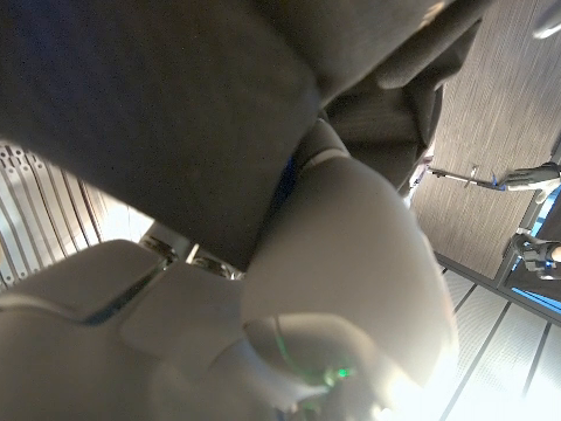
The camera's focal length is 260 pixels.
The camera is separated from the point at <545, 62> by 1.31 meters.
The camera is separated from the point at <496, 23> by 1.41 meters.
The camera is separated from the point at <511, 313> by 1.58 meters.
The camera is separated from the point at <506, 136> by 1.49 meters.
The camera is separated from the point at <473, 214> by 1.72 meters.
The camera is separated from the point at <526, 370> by 1.29 meters.
